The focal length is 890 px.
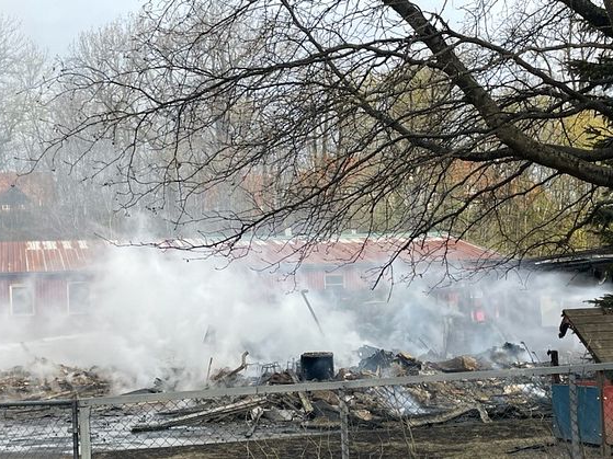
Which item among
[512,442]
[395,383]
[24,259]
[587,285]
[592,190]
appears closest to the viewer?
[395,383]

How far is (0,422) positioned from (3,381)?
173 inches

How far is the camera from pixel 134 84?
7168 mm

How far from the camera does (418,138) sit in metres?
6.69

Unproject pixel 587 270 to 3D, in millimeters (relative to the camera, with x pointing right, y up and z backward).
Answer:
(6395, -925, -20541)

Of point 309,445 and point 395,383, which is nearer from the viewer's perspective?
point 395,383

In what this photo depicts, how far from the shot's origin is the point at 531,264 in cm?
1862

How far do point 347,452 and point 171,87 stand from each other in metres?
3.20

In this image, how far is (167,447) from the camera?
39.0ft

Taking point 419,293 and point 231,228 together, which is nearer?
point 231,228

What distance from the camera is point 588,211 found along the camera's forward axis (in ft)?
31.8

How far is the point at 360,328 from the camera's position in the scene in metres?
27.1

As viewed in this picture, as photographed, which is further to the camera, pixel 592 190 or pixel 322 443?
pixel 322 443

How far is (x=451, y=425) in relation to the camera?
13834 millimetres

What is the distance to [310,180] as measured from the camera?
7.41m

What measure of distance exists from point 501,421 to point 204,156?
762 centimetres

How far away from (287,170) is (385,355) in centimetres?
1391

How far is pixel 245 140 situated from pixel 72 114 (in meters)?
2.14

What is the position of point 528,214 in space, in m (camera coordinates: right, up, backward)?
(3.15, 0.22, -12.78)

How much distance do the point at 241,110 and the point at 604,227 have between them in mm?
8134

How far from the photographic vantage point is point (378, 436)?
39.0 ft

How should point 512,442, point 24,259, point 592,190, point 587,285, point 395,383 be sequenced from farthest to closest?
point 24,259, point 587,285, point 512,442, point 592,190, point 395,383

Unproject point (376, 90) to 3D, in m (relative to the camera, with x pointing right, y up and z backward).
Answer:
(0.54, 1.07, -6.89)
